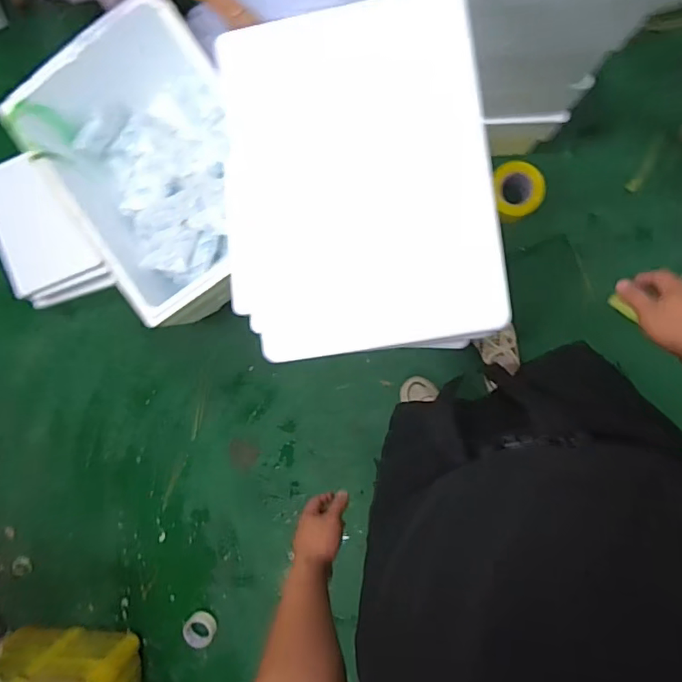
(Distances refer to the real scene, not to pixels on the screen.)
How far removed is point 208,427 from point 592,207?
123.0 cm

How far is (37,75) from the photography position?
118.5 centimetres

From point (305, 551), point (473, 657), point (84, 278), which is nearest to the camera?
point (473, 657)

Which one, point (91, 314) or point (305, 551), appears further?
point (91, 314)

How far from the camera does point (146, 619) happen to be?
61.15 inches

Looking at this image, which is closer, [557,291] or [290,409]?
[557,291]

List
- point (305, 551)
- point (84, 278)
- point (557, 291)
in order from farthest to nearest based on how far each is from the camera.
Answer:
point (84, 278) > point (557, 291) > point (305, 551)

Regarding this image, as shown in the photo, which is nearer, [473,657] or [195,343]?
[473,657]

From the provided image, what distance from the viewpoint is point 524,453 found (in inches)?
16.66

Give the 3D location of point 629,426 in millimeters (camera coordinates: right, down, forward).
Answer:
(277, 83, 477)

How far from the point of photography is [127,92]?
4.439ft

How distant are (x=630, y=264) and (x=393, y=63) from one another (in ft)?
3.791

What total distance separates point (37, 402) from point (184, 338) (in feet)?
1.592

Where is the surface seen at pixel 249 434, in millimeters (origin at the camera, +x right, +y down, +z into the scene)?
(-260, 273, 1484)

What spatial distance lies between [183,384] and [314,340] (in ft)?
3.373

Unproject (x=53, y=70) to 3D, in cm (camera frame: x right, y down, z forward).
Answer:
(-63.8, -60.0, 119.9)

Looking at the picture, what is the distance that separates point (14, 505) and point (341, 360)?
1099mm

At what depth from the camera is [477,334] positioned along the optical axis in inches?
20.82

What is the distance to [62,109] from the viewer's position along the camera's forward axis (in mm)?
1242

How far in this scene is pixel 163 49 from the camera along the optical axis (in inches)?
52.85

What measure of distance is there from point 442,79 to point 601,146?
1.008 m

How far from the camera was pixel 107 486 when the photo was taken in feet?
5.029

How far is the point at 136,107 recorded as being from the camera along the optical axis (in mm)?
1391
